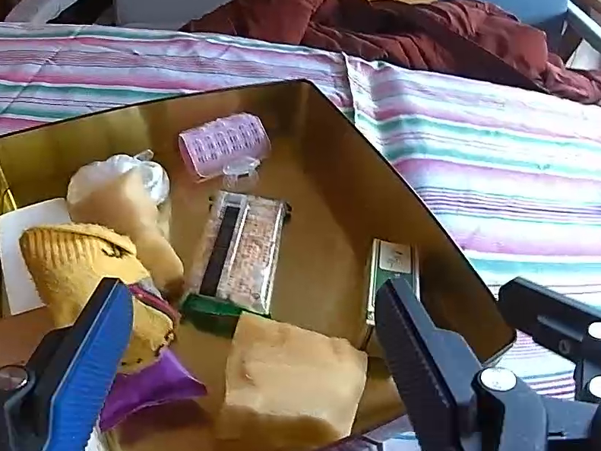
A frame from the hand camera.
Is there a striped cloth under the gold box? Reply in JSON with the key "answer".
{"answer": "yes"}

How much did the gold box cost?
I can't tell the price of the box from a photo.

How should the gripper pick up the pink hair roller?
Grip it gently around its sides so that the hollow tube isn't crushed.

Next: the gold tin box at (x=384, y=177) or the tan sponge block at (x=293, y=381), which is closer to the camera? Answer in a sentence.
The tan sponge block sits closer.

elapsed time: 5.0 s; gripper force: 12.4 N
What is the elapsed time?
5.0 s

